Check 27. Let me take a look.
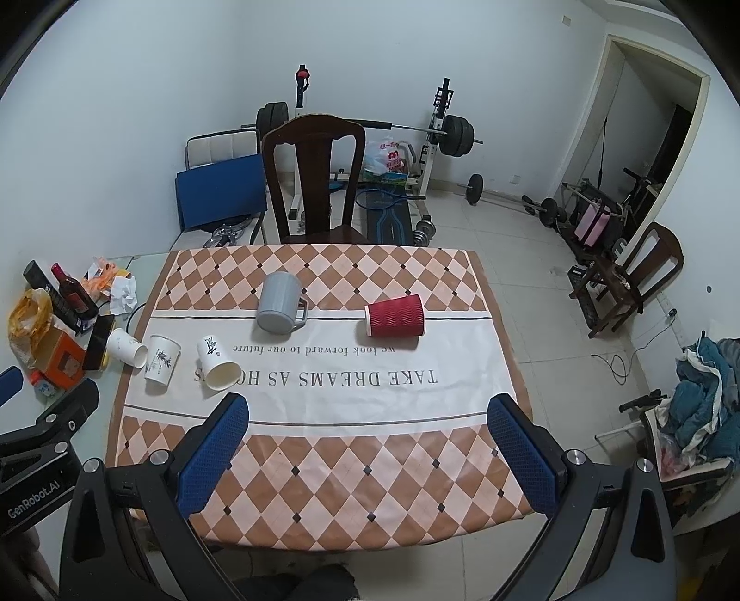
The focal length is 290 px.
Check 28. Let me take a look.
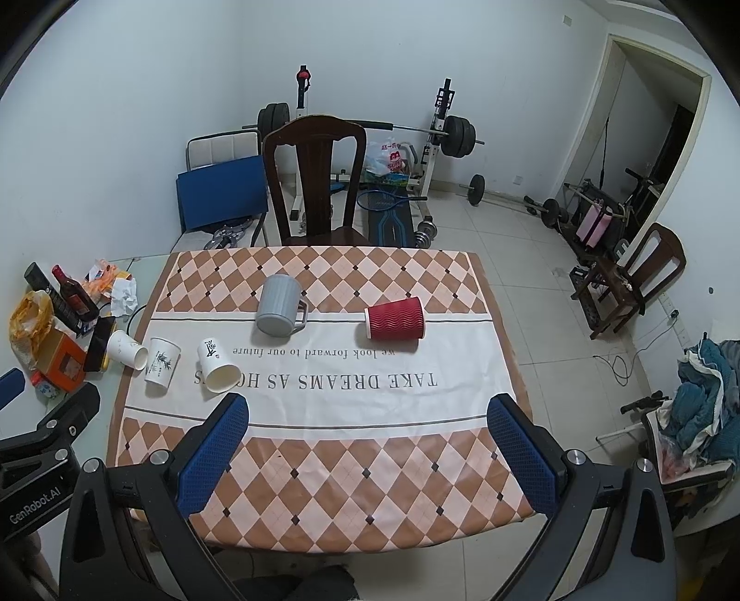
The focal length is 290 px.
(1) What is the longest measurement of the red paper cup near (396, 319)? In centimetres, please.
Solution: 11.5 cm
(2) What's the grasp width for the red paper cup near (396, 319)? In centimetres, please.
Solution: 8.0 cm
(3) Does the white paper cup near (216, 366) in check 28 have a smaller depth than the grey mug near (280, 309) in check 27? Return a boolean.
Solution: true
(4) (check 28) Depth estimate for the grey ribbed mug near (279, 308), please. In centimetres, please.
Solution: 53.5 cm
